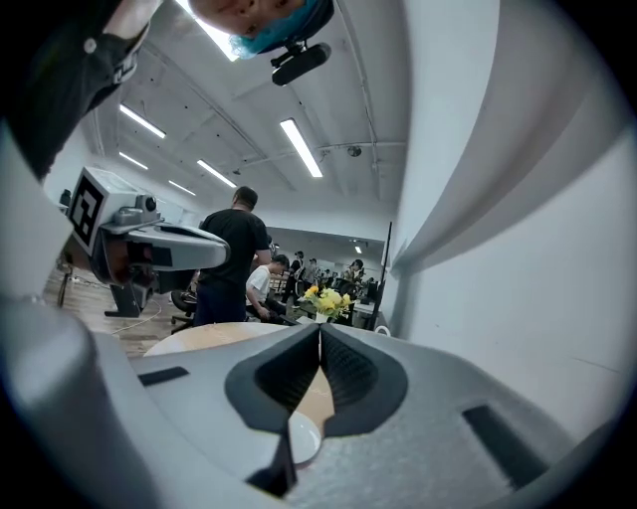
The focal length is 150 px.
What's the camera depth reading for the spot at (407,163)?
154 cm.

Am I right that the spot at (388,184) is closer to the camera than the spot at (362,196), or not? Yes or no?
Yes.

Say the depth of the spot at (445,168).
39 cm.

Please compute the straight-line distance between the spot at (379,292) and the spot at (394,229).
232 cm.

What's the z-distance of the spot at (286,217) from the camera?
421 cm.

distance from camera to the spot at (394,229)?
302 cm.

